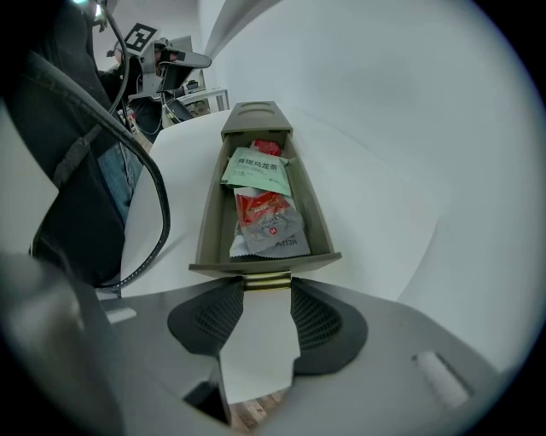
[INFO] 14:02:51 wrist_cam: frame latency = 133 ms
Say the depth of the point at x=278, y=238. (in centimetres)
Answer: 12.8 cm.
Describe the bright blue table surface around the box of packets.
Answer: The surface is white, not blue.
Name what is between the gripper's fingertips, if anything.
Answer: A yellowish piece at the box's front
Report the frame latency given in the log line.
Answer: The logged frame latency is 133 ms.
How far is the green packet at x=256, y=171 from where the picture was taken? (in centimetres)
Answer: 16.5 cm.
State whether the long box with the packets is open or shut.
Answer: The box is open, with the packets visible inside.
